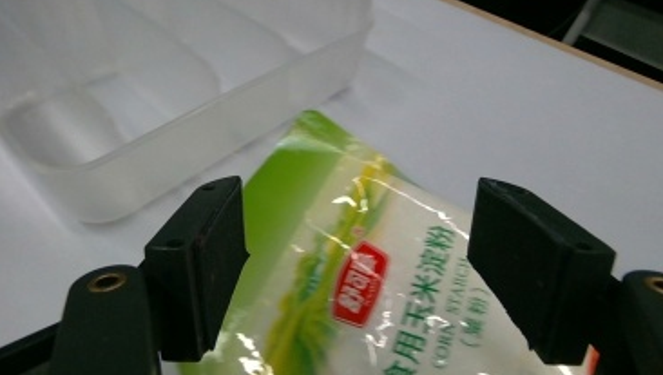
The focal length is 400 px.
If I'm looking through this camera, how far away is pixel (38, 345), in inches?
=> 2.4 inches
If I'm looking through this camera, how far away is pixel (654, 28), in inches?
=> 55.2 inches
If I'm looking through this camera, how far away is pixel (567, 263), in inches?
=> 2.8 inches
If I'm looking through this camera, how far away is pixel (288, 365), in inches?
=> 5.2 inches
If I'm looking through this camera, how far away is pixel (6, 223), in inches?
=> 7.6 inches
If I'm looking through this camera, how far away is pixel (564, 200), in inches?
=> 10.0 inches
